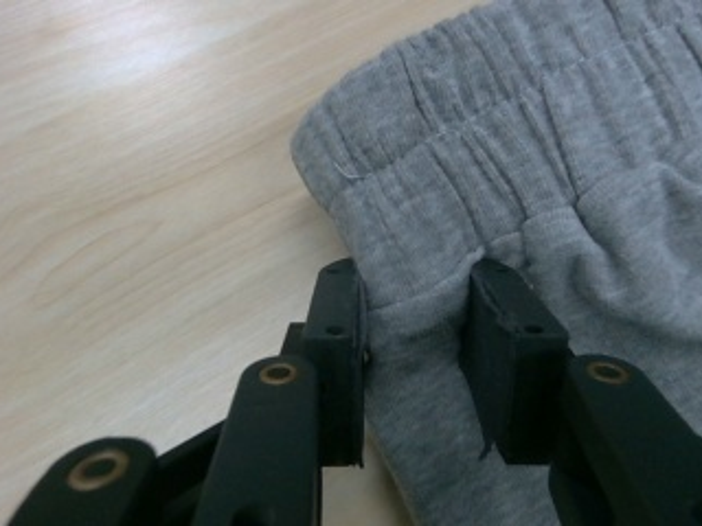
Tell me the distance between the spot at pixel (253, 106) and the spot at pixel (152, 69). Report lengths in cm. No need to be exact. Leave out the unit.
4
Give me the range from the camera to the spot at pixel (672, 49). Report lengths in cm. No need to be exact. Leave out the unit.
12
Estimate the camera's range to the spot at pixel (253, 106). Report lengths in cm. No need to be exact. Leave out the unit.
15
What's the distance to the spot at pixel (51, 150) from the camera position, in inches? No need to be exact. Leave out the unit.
6
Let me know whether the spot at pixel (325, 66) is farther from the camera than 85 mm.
Yes.
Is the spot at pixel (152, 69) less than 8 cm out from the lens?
No.
